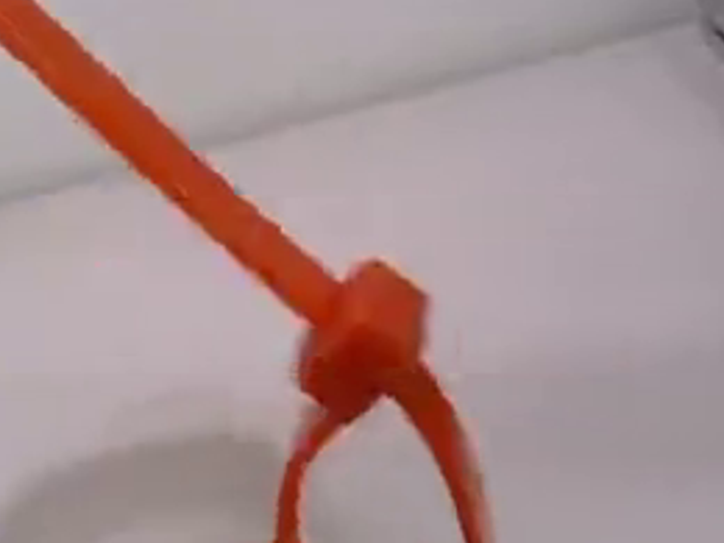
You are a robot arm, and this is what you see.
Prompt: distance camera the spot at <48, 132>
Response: 0.952 m

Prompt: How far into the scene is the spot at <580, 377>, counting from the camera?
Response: 0.479 m

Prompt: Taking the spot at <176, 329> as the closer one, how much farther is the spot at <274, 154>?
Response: 0.250 m

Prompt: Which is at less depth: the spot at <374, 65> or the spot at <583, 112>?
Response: The spot at <583, 112>

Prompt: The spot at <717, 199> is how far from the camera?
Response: 0.601 m

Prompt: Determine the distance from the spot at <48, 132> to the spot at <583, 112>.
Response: 0.466 m

